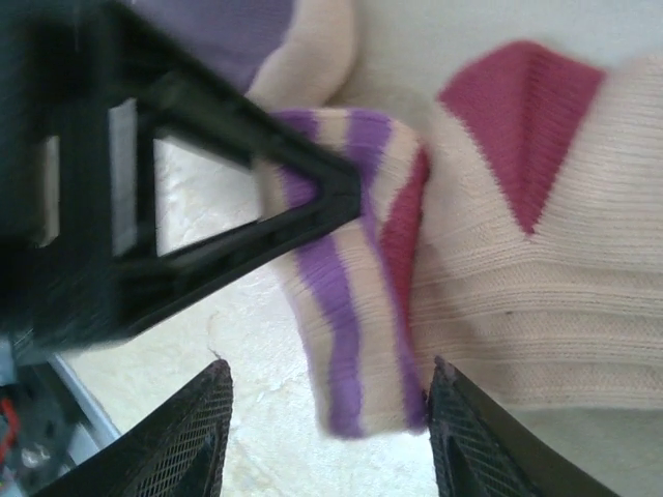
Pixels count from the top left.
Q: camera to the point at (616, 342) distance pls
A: About 0.103 m.
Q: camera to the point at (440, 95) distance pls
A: About 0.119 m.
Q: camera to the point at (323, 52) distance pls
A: About 0.136 m.
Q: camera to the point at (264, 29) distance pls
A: About 0.168 m.
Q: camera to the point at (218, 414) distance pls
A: About 0.093 m.
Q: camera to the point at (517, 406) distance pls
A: About 0.113 m.
